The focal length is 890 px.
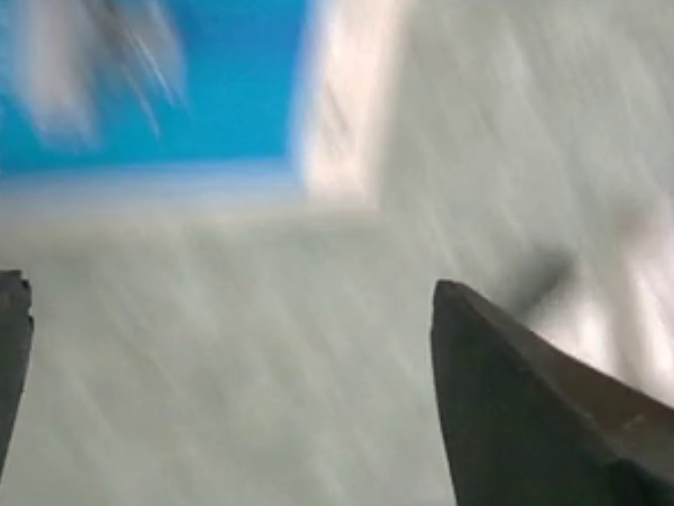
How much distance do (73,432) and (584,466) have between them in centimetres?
29.6

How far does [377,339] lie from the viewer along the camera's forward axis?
458 mm

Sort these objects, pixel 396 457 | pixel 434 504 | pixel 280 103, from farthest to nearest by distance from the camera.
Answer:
pixel 434 504, pixel 396 457, pixel 280 103

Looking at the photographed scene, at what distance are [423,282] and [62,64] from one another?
0.256 m

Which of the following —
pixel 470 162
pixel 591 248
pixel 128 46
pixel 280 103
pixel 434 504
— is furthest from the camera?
pixel 591 248

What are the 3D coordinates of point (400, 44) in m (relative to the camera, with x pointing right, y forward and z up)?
(0.029, 0.404, 0.096)

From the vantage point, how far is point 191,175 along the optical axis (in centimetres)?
30.9

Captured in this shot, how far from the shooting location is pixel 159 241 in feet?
1.132

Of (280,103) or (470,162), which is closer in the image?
(280,103)

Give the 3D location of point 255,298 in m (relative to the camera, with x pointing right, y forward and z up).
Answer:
(-0.036, 0.391, -0.019)

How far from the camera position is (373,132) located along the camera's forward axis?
16.19 inches

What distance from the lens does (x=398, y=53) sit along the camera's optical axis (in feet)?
1.326

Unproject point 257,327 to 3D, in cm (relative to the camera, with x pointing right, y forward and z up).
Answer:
(-3.6, 39.8, -3.3)

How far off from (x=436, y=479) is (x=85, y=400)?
258 millimetres

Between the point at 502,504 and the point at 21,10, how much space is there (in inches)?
7.93

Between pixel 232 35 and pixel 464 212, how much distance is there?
8.27 inches

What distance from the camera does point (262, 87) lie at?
316 millimetres

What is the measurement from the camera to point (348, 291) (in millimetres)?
431

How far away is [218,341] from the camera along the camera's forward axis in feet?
1.259

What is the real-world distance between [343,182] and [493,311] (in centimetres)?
25.0

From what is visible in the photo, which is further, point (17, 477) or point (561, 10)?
point (561, 10)

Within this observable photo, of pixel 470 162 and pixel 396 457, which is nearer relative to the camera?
pixel 470 162

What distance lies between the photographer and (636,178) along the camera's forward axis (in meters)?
0.592
